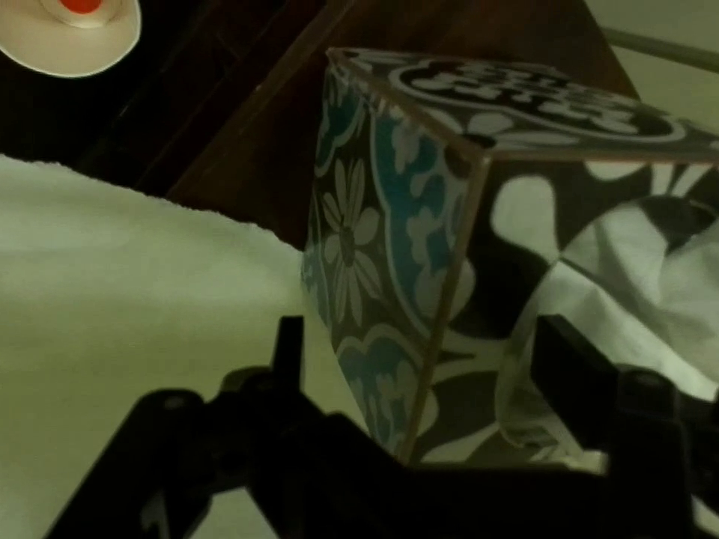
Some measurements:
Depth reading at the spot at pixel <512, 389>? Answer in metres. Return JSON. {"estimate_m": 0.177}
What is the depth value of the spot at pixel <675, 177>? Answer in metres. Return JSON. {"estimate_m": 0.148}
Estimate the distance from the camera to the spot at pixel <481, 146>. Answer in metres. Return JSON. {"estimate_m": 0.132}
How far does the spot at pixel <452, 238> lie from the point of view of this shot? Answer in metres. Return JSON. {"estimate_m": 0.139}
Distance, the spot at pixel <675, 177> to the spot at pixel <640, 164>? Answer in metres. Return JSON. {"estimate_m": 0.013}
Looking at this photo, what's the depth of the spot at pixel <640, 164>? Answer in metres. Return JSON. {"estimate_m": 0.143}
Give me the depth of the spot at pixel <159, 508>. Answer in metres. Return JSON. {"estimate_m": 0.085}
